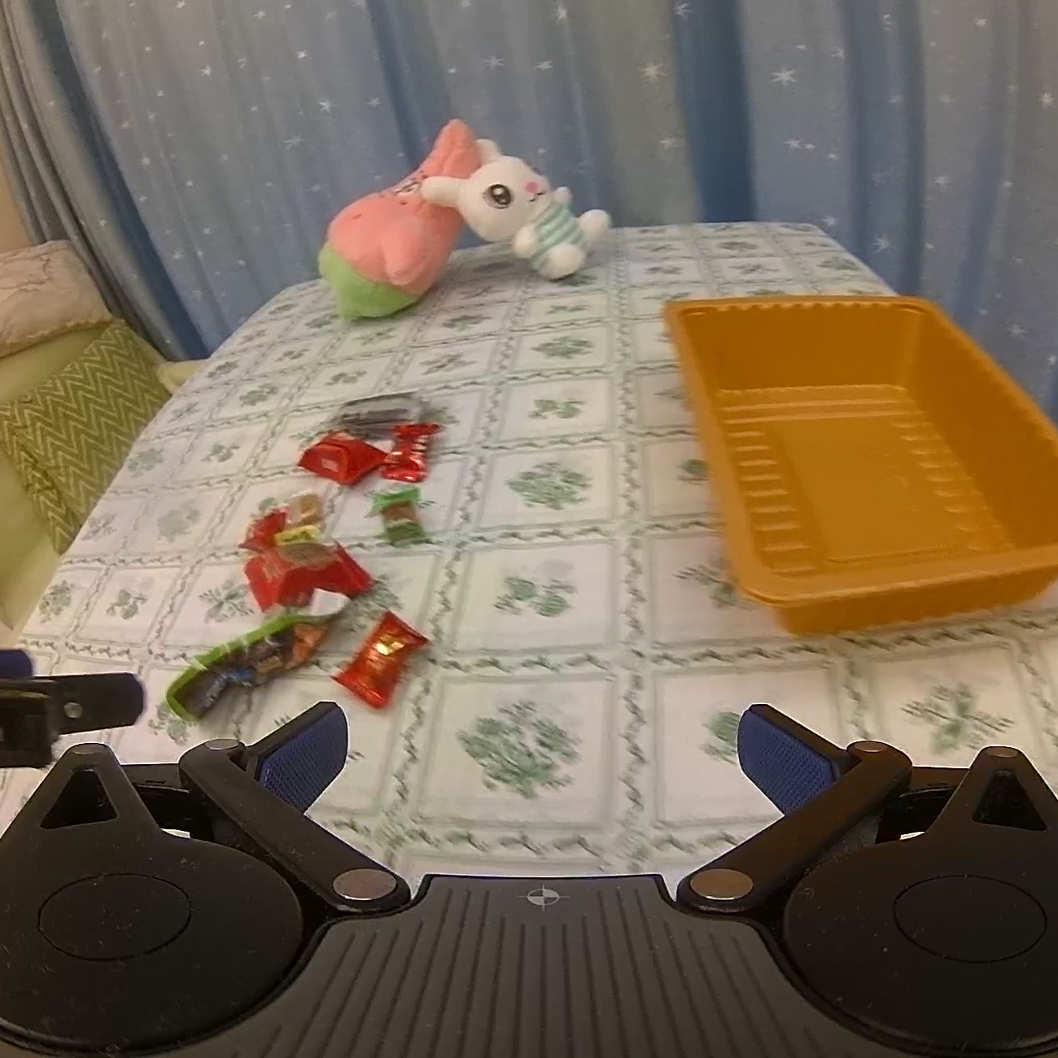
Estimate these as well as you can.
Query: Which is further into the scene, the snacks or the white bunny plush @ [528, 204]?
Result: the white bunny plush
Query: Which is closest to the camera between the pink-and-green plush @ [390, 245] and the empty orange tray?
Result: the empty orange tray
Query: Checking: how far is the empty orange tray @ [886, 456] from the white bunny plush @ [528, 204] (m)?
Result: ~0.439 metres
Query: how long the snacks is (m)?
Result: ~0.044 metres
Query: In the real world, how wide is the snacks (m)?
Result: ~0.025 metres
